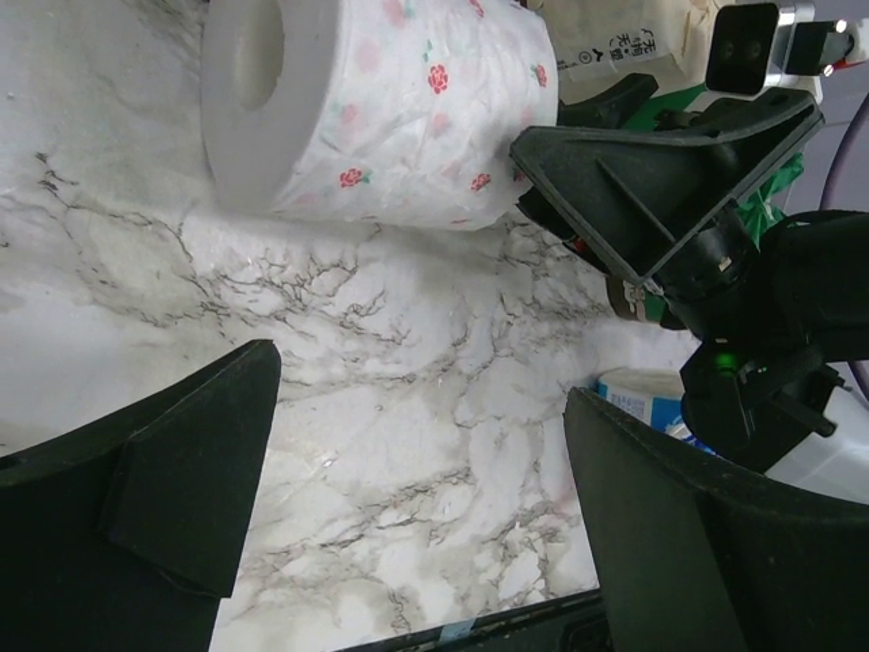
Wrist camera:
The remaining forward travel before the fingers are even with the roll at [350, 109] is 3 inches.
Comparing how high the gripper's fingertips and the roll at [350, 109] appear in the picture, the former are lower.
